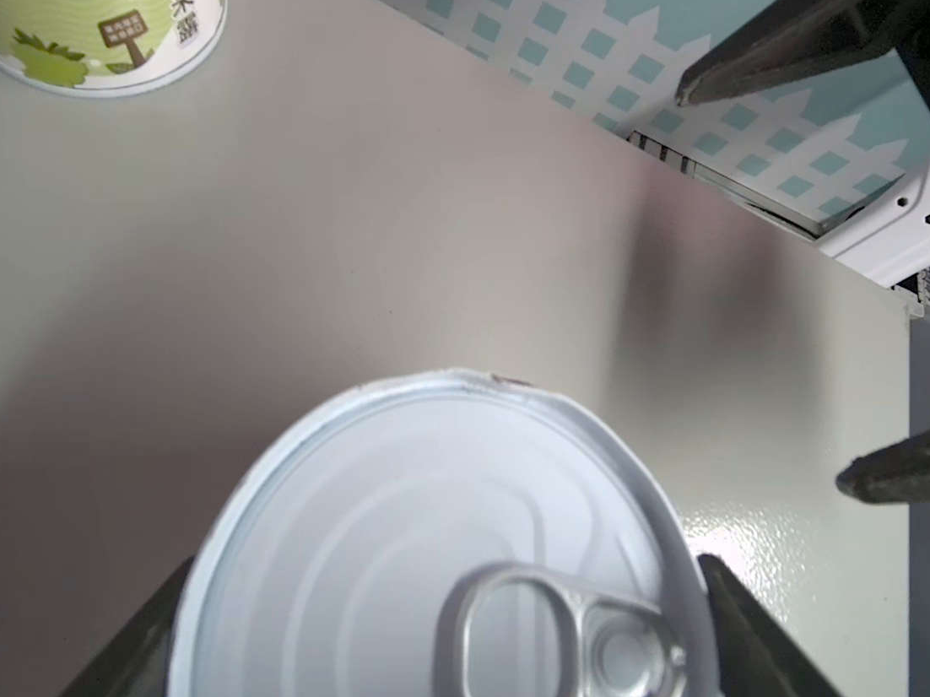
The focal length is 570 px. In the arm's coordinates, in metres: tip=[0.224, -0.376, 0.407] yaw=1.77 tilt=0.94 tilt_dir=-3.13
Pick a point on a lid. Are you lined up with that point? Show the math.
Lid: pixel (443, 615)
Where the gripper would land if lowered vertically: (446, 596)
Error right in the picture: about -0.006 m
Error up in the picture: about -0.001 m
Picture right, in the arm's axes = (cos(yaw), sin(yaw)) = (cos(1.77), sin(1.77)) = (-0.198, 0.980)
Picture up, in the arm's axes = (-sin(yaw), cos(yaw)) = (-0.980, -0.198)
Move = error right * picture right + error up * picture up = -0.006 * (-0.198, 0.980) + (-0.001) * (-0.980, -0.198) = (0.002, -0.006) m
Goal = tip + move = (0.224, -0.376) + (0.002, -0.006) = (0.226, -0.382) m
Length of the move = sqrt(0.002^2 + (-0.006)^2) = 0.006 m
Lined up (within 0.02 m)? 0.006 < 0.02, so yes
